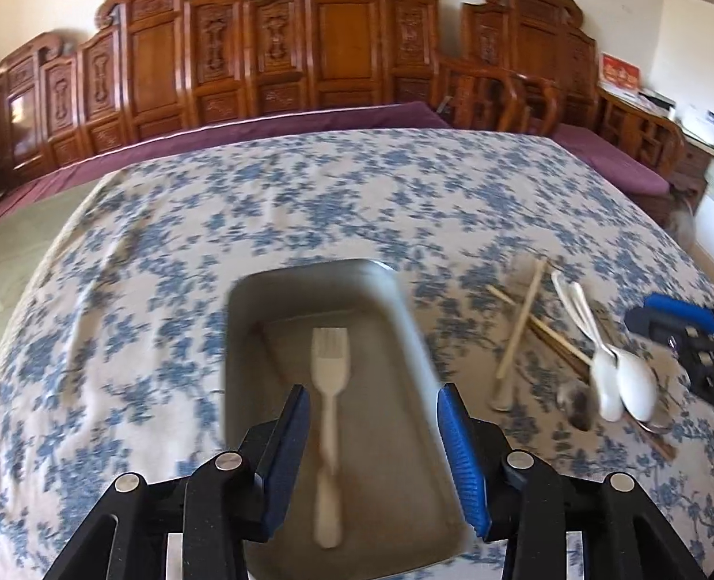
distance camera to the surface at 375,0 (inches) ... 37.9
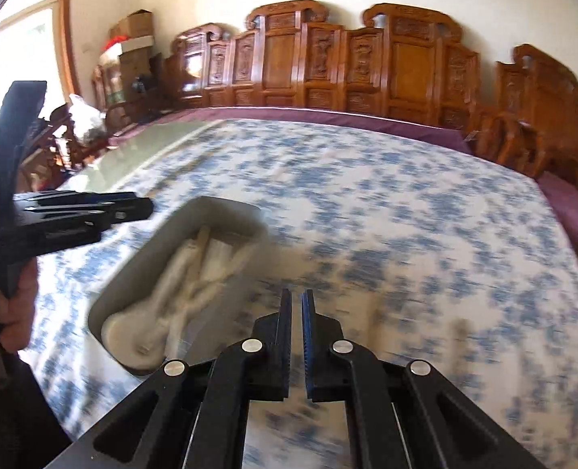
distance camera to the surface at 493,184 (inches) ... 15.4
